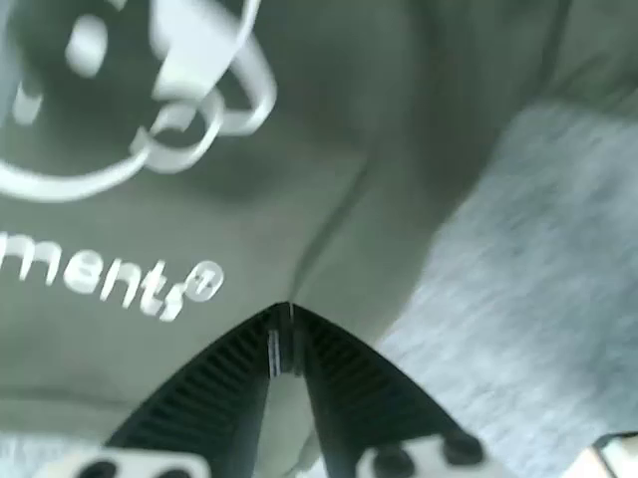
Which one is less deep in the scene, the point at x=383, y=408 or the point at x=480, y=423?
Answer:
the point at x=383, y=408
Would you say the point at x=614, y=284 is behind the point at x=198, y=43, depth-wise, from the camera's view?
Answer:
yes
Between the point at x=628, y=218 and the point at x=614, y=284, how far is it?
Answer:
about 3.0 centimetres
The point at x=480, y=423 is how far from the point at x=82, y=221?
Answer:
about 20.1 centimetres
